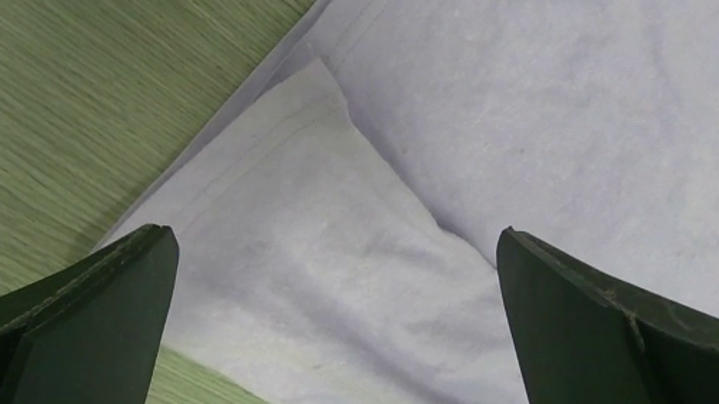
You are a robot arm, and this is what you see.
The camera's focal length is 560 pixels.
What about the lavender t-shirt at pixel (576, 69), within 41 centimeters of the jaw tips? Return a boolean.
True
